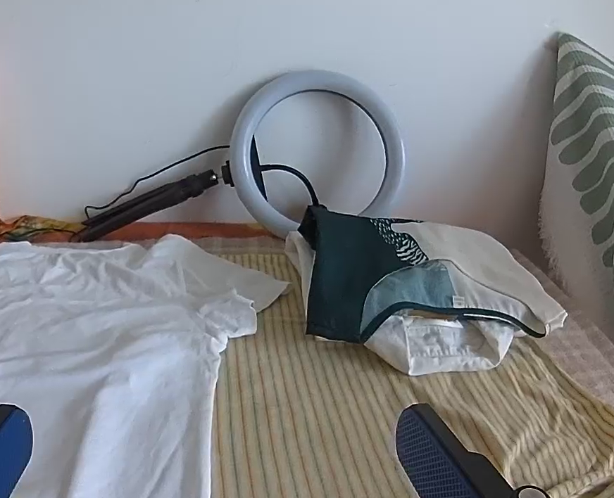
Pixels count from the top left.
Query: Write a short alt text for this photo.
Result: Clothes lie on a striped yellow cover, with a ring light leaning against the wall behind.
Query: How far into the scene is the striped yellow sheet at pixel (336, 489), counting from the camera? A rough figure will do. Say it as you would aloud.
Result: two hundred fifty-three millimetres
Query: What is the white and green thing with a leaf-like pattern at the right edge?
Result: It looks like a patterned cushion with a fringed edge.
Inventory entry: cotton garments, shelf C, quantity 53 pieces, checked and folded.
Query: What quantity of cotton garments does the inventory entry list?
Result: 53 pieces
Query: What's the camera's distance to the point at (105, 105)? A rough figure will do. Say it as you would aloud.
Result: five hundred forty-three millimetres
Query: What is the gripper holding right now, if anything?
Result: nothing
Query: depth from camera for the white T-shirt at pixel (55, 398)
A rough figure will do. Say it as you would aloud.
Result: two hundred seventy-six millimetres
